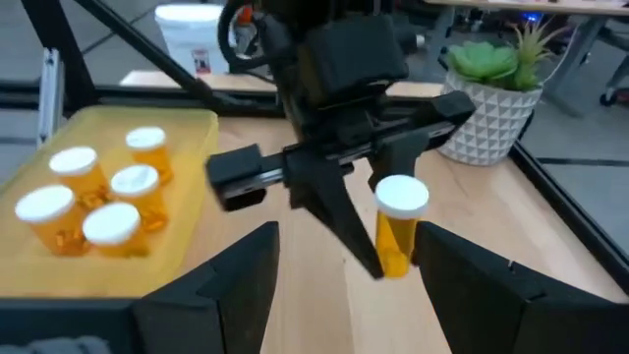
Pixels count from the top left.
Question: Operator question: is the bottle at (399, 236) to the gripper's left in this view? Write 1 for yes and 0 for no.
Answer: 0

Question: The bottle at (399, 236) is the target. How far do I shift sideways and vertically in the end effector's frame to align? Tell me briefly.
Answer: Shift 0.032 m to the right and 0.030 m down.

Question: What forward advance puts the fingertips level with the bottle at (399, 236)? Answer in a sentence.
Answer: The bottle at (399, 236) lies ahead of the gripper tips, along the gripper axis, by 0.048 m.

